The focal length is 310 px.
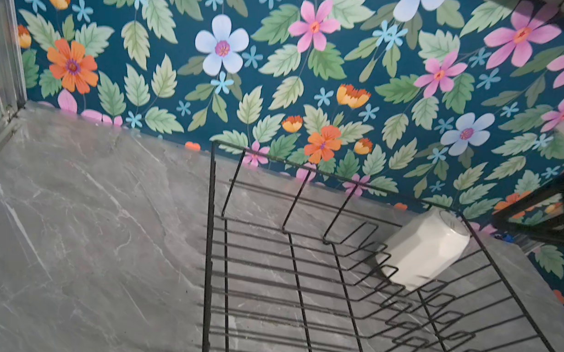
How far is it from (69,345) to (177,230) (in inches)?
7.95

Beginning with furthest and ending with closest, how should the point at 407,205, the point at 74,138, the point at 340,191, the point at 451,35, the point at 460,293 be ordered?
the point at 407,205 → the point at 340,191 → the point at 460,293 → the point at 451,35 → the point at 74,138

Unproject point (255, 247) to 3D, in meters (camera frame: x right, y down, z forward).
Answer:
(-0.046, 0.109, 0.488)

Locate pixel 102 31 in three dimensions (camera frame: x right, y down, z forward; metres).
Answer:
(-0.296, -0.223, 0.478)

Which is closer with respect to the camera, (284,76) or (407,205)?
(284,76)

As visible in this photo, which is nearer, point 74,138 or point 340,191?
point 74,138

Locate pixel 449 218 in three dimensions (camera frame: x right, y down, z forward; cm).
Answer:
(23.6, 6.3, 51.6)

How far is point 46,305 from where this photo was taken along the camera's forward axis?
286 millimetres

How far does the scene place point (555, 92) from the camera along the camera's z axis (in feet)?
2.22

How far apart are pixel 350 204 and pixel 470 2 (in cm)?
34.8

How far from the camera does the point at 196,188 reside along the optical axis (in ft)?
1.72

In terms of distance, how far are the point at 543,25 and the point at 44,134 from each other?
2.637 ft

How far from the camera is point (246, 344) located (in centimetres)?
36.9

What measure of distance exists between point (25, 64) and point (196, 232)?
1.382 ft

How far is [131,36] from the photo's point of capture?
49.1 centimetres

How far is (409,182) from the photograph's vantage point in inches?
30.12

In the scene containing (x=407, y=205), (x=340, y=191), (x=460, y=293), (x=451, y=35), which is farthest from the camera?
(x=407, y=205)

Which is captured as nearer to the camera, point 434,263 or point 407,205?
point 434,263

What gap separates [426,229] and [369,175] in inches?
9.85

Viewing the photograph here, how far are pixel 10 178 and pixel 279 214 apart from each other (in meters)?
0.43

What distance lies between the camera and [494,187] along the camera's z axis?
0.80 metres

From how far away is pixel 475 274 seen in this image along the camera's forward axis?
70.8 centimetres

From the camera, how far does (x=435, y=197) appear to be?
2.631 ft
